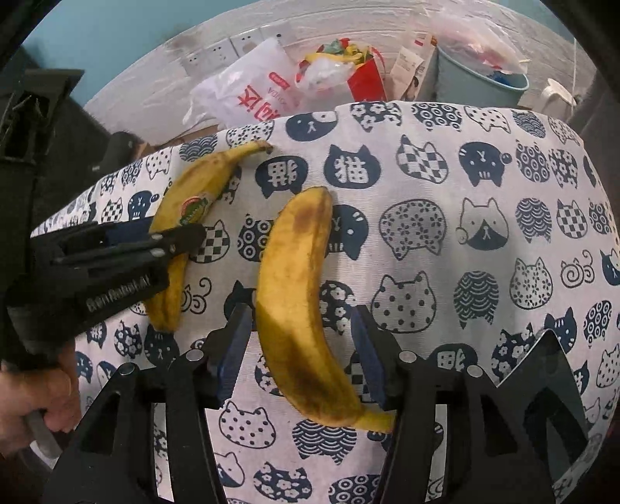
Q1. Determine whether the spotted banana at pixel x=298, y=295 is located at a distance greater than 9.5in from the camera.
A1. No

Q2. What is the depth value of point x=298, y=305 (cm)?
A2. Depth: 11.6cm.

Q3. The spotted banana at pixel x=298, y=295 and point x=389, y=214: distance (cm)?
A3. I'd say 7.6cm.

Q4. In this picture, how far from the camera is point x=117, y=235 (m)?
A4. 0.137m or so.

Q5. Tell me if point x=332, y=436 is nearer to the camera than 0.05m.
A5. No

